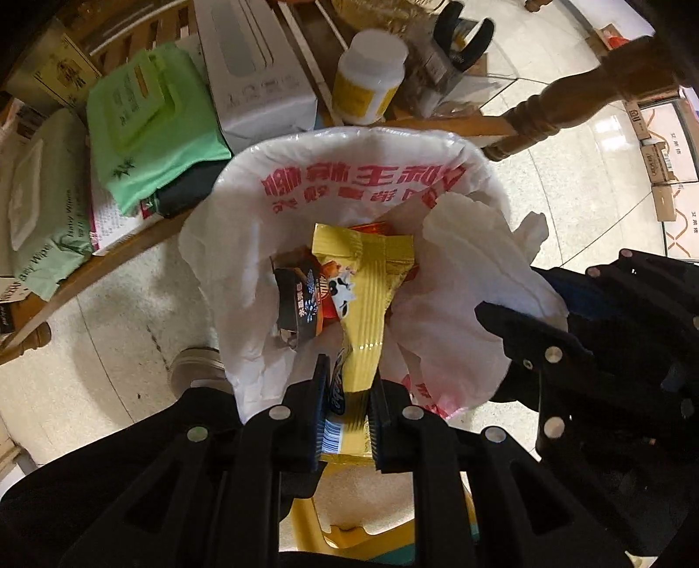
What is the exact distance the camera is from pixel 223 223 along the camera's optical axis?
0.517 feet

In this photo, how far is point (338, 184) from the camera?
22.6 cm

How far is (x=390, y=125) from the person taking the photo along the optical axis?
0.214m

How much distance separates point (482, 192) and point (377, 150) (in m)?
0.093

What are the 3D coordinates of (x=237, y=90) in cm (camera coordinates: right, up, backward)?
(-7.2, 13.5, -12.8)

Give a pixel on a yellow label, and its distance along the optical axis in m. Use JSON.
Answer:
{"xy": [352, 95], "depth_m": 0.163}

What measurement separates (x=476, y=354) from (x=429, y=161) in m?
0.171

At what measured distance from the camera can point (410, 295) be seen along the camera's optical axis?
1.050 ft

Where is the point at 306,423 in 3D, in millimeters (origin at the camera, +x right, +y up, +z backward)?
(-12, -40, -75)

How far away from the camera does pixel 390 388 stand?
92 mm

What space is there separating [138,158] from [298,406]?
0.633 ft

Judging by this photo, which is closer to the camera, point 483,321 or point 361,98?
point 483,321

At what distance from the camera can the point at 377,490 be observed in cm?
46.2

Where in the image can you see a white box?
[258, 66]

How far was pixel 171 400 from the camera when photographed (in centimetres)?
37.4

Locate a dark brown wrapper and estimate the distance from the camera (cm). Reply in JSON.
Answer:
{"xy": [297, 302], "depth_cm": 29.3}

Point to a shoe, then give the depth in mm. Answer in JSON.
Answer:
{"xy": [197, 367], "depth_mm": 327}

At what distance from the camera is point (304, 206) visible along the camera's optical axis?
25.1 centimetres

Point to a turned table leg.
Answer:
(546, 109)

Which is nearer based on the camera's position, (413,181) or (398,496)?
(413,181)

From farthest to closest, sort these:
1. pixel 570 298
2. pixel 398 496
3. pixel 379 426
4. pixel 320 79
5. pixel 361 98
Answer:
pixel 398 496 → pixel 320 79 → pixel 361 98 → pixel 570 298 → pixel 379 426

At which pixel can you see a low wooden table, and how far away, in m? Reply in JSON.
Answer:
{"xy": [131, 249], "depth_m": 0.193}

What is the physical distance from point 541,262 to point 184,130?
0.635 meters
